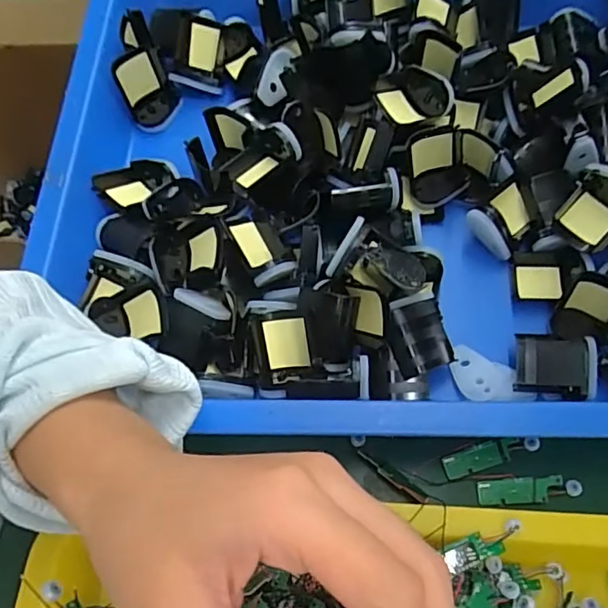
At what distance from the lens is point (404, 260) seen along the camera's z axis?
0.990ft

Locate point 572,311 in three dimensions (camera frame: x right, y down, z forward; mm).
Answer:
(153, 6, 297)

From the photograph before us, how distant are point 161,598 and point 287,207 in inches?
9.41

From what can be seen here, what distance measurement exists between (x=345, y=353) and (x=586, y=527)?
5.66 inches

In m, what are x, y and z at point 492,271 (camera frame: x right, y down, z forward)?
(0.116, -0.017, 0.328)

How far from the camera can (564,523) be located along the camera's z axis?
226mm

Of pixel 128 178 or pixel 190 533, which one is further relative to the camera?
pixel 128 178

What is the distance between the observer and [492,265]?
32.9cm

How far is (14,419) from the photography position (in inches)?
7.46

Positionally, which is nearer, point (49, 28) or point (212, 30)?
point (212, 30)

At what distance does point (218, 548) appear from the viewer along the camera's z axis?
5.24 inches

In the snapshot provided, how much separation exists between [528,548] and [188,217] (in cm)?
25.1

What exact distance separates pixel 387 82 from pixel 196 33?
14.6cm

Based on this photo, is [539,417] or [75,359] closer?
[75,359]

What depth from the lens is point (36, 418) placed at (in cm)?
19.2

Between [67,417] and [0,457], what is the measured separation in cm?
2.6

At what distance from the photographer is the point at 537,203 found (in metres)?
0.314

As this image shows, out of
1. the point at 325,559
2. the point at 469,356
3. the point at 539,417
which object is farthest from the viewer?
the point at 469,356

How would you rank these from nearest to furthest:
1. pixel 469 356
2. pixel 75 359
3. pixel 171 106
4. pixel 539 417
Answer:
pixel 75 359 → pixel 539 417 → pixel 469 356 → pixel 171 106

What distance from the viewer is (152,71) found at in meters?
0.392

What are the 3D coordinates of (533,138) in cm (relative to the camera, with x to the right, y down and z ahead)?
(14.5, -10.0, 34.7)

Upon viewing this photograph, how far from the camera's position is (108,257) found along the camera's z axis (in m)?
0.319

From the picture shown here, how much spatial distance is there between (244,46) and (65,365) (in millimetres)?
299
